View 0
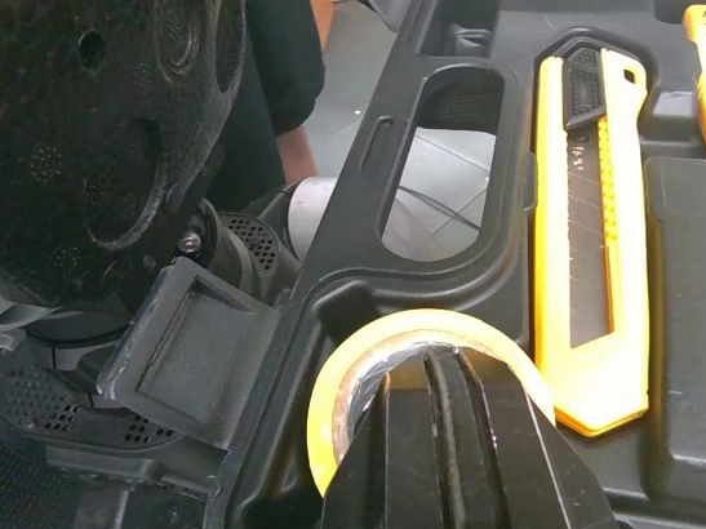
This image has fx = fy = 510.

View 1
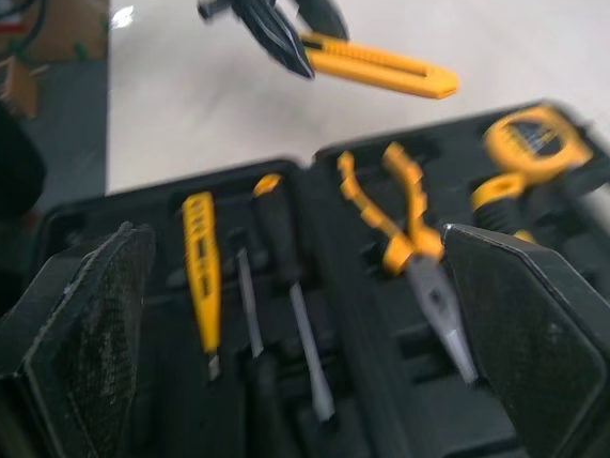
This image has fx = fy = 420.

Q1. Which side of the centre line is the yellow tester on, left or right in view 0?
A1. right

